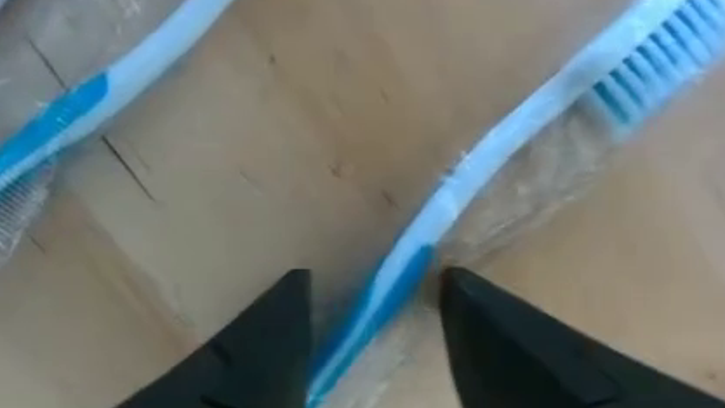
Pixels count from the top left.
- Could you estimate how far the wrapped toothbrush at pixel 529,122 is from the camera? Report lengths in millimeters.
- Its depth is about 97 mm.
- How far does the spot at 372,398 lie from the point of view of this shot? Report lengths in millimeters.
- It's roughly 113 mm from the lens.
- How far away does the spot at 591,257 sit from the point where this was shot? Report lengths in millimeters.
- I'd say 109 mm.
